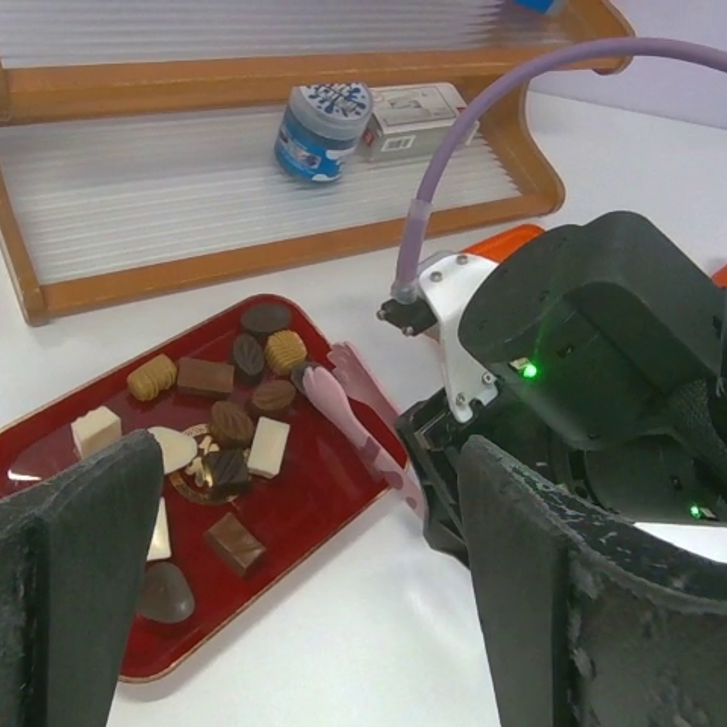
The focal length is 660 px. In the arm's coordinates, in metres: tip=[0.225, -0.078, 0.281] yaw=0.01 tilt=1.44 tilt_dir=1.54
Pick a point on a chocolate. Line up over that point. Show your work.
Chocolate: at (226, 536)
Where the gripper would land: (170, 625)
Gap right in the picture ≈ 0.026 m
Gap up in the picture ≈ 0.052 m
Picture right, in the arm's axes = (cos(yaw), sin(yaw)) = (cos(0.01), sin(0.01)) = (1.000, 0.010)
Picture up, in the arm's axes = (-sin(yaw), cos(yaw)) = (-0.010, 1.000)
Move = gap right × picture right + gap up × picture up = 0.026 × (1.000, 0.010) + 0.052 × (-0.010, 1.000) = (0.025, 0.052) m
New position = tip + move = (0.225, -0.078) + (0.025, 0.052) = (0.250, -0.026) m
Distance to move = √(0.025² + 0.052²) = 0.058 m
Already lined up (within 0.02 m)? 0.058 ≥ 0.02, so no
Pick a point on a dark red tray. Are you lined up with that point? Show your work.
Dark red tray: at (297, 506)
Where the gripper would land: (170, 625)
Gap right in the picture ≈ 0.072 m
Gap up in the picture ≈ 0.080 m
Picture right, in the arm's axes = (cos(yaw), sin(yaw)) = (cos(0.01), sin(0.01)) = (1.000, 0.010)
Picture up, in the arm's axes = (-sin(yaw), cos(yaw)) = (-0.010, 1.000)
Move = gap right × picture right + gap up × picture up = 0.072 × (1.000, 0.010) + 0.080 × (-0.010, 1.000) = (0.071, 0.081) m
New position = tip + move = (0.225, -0.078) + (0.071, 0.081) = (0.296, 0.003) m
Distance to move = √(0.071² + 0.081²) = 0.108 m
Lined up (within 0.02 m)? 0.108 ≥ 0.02, so no
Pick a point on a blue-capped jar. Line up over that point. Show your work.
Blue-capped jar: at (329, 106)
Where the gripper would land: (170, 625)
Gap right in the picture ≈ 0.058 m
Gap up in the picture ≈ 0.363 m
Picture right, in the arm's axes = (cos(yaw), sin(yaw)) = (cos(0.01), sin(0.01)) = (1.000, 0.010)
Picture up, in the arm's axes = (-sin(yaw), cos(yaw)) = (-0.010, 1.000)
Move = gap right × picture right + gap up × picture up = 0.058 × (1.000, 0.010) + 0.363 × (-0.010, 1.000) = (0.054, 0.364) m
New position = tip + move = (0.225, -0.078) + (0.054, 0.364) = (0.279, 0.286) m
Distance to move = √(0.054² + 0.364²) = 0.368 m
Already lined up (within 0.02 m)? 0.368 ≥ 0.02, so no
